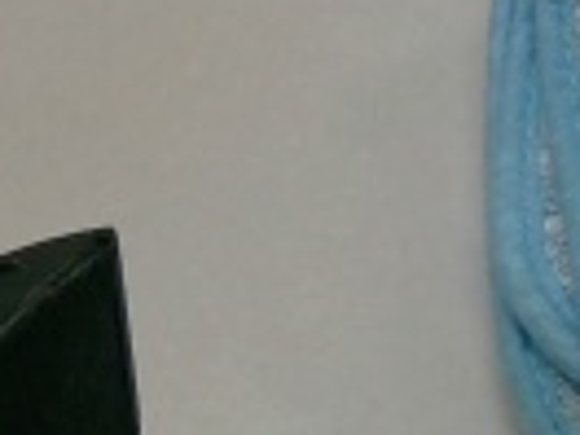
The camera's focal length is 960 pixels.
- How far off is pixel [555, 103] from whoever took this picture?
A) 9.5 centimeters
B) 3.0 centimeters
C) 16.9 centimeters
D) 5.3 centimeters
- C
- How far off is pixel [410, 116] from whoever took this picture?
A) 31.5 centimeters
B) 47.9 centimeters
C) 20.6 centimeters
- C
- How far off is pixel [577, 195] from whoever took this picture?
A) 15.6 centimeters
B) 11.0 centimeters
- A
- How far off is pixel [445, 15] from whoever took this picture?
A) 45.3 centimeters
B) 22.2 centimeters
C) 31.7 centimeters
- B
